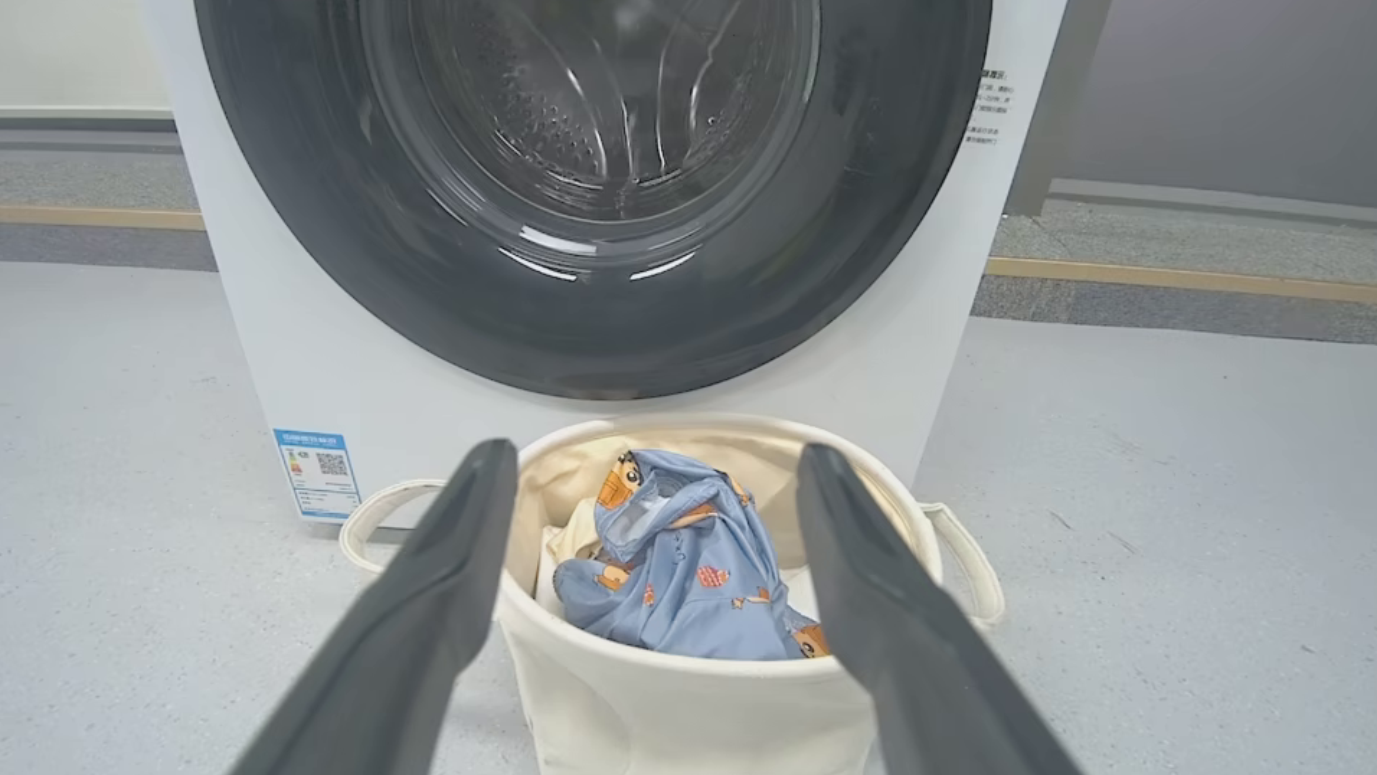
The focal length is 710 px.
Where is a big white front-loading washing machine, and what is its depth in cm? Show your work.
Pixel: (602, 123)
Endpoints: (200, 201), (1004, 201)
Size in the image = 1004 − 200 = 804 px
Real size ≈ 59.8 cm
Distance = focal length × real size ÷ size in the image = 710 × 59.8 ÷ 804 = 52.8 cm
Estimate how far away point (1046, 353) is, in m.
1.156
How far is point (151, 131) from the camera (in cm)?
148.4
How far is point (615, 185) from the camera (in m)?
0.541
